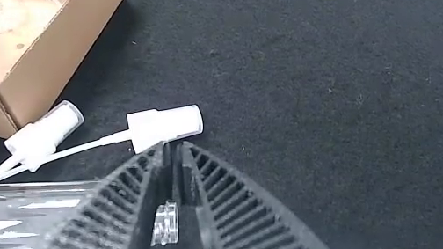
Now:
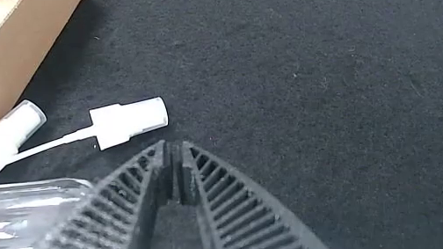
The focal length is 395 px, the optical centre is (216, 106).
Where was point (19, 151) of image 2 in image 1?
[57, 151]
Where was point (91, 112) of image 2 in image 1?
[129, 116]
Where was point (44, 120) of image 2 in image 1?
[81, 120]
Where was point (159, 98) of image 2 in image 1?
[195, 106]
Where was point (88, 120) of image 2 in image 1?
[124, 123]
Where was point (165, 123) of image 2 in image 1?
[199, 131]
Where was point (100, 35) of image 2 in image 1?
[137, 40]
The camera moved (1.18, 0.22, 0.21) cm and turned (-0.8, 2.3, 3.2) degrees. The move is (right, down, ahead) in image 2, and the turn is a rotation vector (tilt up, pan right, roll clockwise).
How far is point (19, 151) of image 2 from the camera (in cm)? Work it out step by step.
Same point in image 1: (57, 151)
Lens distortion: small
With the camera's turn undone = (57, 151) rotated by (0.8, -2.3, -3.2) degrees = (41, 156)
Shift in x = 41 - 19 = 22 px
Pixels from centre = 41 - 216 = -175 px
Depth = (focal length × move right - pixels from centre × move ahead) / shift = (395 × 1.18 - (-175) × 0.21) / 22 = (466.1 - (-36.75)) / 22 = 502.85 / 22 = 22.9 cm
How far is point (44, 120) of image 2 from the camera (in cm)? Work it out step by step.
Same point in image 1: (81, 120)
Lens distortion: small
With the camera's turn undone = (81, 120) rotated by (0.8, -2.3, -3.2) degrees = (64, 123)
Shift in x = 64 - 44 = 20 px
Pixels from centre = 64 - 216 = -152 px
Depth = (focal length × move right - pixels from centre × move ahead) / shift = (395 × 1.18 - (-152) × 0.21) / 20 = (466.1 - (-31.92)) / 20 = 498.02 / 20 = 24.9 cm
